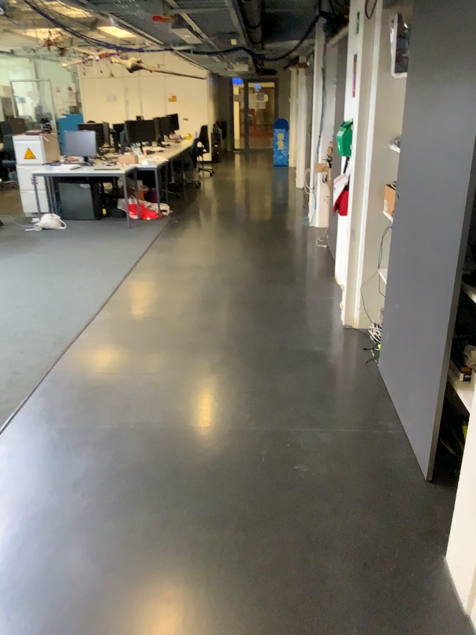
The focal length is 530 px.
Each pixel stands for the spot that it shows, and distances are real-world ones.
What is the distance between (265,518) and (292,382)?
1.09m

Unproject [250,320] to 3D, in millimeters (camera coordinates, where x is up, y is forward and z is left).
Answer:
(-71, 3959, -101)

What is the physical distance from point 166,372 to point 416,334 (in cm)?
156

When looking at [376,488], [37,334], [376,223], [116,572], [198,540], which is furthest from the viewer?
[37,334]

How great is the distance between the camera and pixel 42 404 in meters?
2.90

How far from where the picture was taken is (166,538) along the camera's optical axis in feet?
6.59

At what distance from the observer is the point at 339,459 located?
2420mm

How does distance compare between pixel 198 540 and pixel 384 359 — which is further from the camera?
pixel 384 359

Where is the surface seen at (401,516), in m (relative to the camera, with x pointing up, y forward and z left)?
(-0.81, 2.09, -0.65)

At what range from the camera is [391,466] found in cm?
236

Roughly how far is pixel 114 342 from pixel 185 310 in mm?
724

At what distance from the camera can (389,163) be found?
288 centimetres

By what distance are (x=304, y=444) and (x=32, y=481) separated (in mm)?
1247

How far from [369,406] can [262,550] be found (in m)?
1.12

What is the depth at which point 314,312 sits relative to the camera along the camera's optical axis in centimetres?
407

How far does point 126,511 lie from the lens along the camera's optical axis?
2.14 meters

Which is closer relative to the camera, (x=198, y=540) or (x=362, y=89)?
(x=198, y=540)

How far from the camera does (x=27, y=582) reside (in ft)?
5.99

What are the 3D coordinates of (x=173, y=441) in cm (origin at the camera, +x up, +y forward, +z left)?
(-64, 258, 31)

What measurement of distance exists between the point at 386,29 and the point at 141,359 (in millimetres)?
2385

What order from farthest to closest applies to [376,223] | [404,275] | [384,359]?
[376,223] > [384,359] > [404,275]

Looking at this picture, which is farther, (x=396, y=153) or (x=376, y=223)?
(x=376, y=223)

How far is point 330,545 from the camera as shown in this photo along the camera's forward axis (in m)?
1.96
